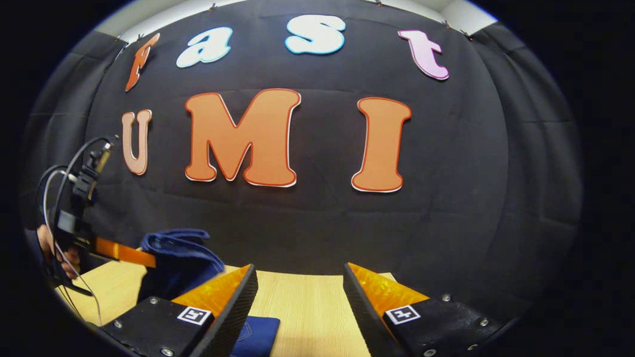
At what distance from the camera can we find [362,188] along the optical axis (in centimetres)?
48.9

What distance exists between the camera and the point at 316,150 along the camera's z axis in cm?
46.3

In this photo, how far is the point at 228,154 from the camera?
0.456 m

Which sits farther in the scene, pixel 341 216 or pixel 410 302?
pixel 341 216

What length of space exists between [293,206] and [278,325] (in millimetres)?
370

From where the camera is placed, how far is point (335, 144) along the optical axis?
0.460 metres

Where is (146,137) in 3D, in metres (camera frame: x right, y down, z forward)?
(-0.564, -0.170, 0.423)

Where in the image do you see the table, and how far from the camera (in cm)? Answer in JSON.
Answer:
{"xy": [302, 311], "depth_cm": 39.7}

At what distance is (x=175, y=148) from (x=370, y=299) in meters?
0.606

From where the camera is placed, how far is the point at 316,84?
0.422 meters

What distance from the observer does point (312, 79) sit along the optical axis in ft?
1.372

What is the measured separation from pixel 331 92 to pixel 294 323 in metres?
0.671

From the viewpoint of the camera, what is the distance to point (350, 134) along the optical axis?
454 millimetres

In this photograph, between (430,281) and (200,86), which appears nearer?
(200,86)

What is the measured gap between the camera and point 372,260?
0.568 m

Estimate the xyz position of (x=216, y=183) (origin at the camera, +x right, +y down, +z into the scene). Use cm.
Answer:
(-28.2, 1.4, 47.8)

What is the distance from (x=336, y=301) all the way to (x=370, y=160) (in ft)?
1.545

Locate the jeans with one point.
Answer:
(177, 259)
